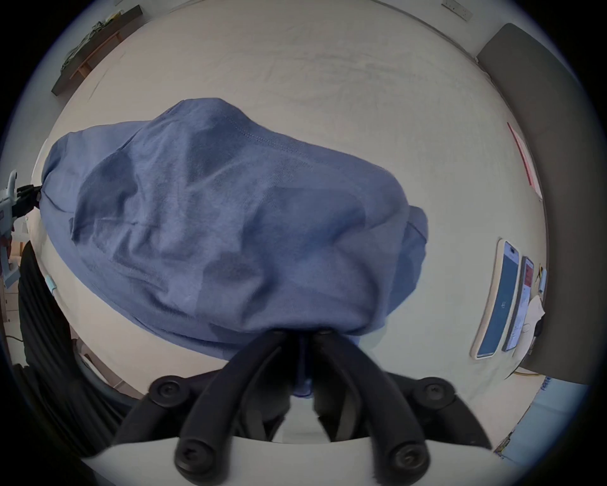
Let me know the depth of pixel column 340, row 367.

6.1 cm

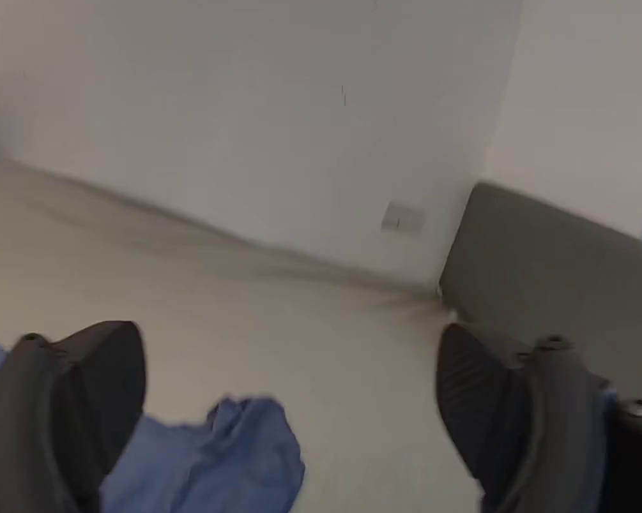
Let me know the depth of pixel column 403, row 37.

121.4 cm

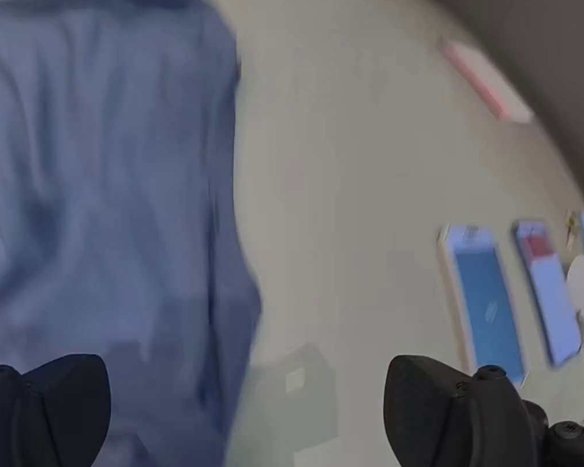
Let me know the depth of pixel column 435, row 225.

29.4 cm

